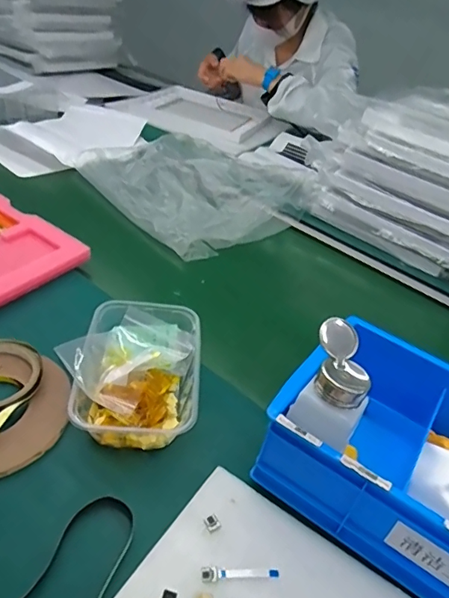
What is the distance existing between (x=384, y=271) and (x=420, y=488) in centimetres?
47.9

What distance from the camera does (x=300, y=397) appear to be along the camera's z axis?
39.0 centimetres

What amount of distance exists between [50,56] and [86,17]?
134 millimetres

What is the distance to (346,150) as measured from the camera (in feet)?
2.68

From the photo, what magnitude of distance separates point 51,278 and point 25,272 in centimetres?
3.2

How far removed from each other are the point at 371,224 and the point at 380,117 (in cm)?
17.5

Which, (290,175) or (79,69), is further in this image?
(79,69)

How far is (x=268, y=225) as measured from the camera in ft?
2.72

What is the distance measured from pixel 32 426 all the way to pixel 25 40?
3.665 feet

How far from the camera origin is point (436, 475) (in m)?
0.42

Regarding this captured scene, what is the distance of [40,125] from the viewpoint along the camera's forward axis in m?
1.05

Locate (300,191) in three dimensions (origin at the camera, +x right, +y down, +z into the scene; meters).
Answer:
(0.133, -0.189, 0.842)

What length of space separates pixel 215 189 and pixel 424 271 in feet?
1.25

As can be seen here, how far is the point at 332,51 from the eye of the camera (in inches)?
48.50

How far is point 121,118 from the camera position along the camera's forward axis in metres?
1.19

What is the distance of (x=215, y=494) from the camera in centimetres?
41.5

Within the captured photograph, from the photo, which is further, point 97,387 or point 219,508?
point 97,387

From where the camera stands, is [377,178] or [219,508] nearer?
[219,508]

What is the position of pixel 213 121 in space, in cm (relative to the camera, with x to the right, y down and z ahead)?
(-2.8, -46.9, 127.4)

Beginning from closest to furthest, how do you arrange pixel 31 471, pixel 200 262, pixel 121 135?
pixel 31 471, pixel 200 262, pixel 121 135

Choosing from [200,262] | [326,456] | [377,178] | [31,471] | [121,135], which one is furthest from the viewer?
[121,135]

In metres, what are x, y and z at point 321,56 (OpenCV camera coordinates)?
(0.248, -0.618, 1.229)

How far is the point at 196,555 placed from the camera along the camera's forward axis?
1.228 feet
